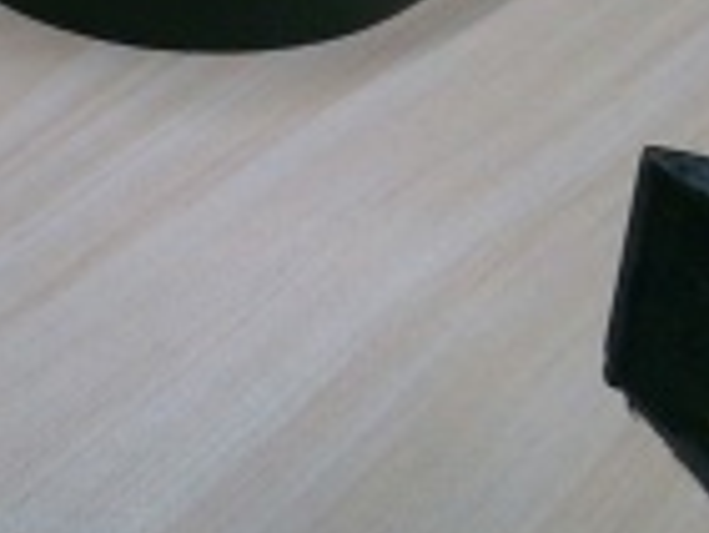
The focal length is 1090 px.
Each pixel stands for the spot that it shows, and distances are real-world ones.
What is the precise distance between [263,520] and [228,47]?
0.369 feet

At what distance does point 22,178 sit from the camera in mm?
211

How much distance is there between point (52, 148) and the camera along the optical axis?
21.8 cm

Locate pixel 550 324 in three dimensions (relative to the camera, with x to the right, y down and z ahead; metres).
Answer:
(0.034, 0.010, 0.215)

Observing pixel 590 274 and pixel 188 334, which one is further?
pixel 590 274

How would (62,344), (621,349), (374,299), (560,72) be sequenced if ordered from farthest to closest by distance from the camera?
(560,72), (374,299), (62,344), (621,349)

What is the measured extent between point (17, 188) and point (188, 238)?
3.6 cm

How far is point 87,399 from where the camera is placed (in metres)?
0.183

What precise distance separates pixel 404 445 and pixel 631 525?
0.036 meters

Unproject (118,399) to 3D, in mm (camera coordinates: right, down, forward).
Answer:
(-40, 23, 185)

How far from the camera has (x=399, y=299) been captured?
21.1 centimetres

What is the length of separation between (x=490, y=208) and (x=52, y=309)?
91 mm

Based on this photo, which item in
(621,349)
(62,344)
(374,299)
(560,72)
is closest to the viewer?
(621,349)

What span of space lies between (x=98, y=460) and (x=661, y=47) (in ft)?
0.560

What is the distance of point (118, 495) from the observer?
0.571 feet

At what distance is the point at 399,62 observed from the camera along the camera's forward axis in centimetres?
25.5

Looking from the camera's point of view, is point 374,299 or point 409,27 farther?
point 409,27

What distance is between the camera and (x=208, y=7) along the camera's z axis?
0.237 m

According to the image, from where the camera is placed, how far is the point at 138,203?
21.3cm

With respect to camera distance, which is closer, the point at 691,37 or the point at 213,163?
the point at 213,163

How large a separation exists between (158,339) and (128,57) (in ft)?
0.250

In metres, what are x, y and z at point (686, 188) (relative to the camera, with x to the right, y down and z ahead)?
(0.025, -0.007, 0.094)

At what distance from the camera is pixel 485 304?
0.705 ft
